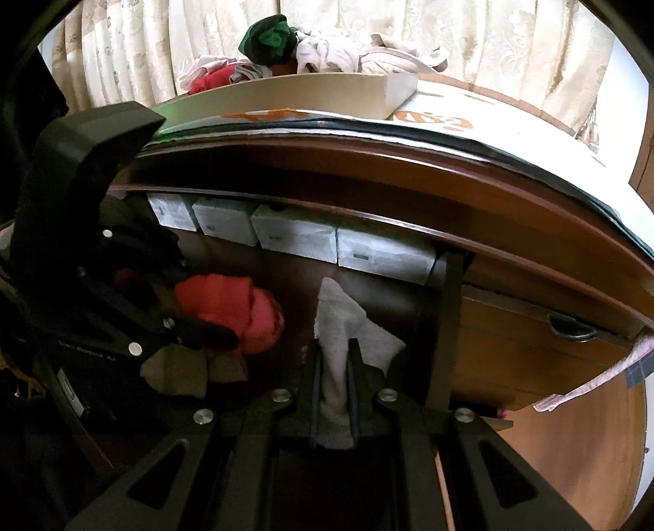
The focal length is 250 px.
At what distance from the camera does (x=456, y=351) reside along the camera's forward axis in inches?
4.67

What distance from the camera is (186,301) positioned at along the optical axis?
5.54 inches

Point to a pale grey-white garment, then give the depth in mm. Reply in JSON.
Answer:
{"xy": [348, 322], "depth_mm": 107}

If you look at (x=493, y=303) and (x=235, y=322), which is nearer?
(x=235, y=322)

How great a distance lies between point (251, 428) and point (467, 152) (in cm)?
14.7

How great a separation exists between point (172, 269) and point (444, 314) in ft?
0.57

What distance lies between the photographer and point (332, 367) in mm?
96

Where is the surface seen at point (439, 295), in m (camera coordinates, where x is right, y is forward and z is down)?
(0.070, 0.151, 0.009)

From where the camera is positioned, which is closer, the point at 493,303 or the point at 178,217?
the point at 493,303

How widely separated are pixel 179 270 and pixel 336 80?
15.5 cm

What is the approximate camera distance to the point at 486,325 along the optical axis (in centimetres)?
21.9

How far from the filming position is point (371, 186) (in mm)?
129

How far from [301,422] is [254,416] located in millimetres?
15

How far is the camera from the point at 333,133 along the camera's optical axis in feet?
0.39

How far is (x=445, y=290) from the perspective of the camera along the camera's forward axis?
0.473ft

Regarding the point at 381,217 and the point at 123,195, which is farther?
the point at 123,195

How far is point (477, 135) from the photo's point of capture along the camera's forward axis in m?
0.11

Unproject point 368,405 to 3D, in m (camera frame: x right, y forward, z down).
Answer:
(0.013, 0.075, 0.041)
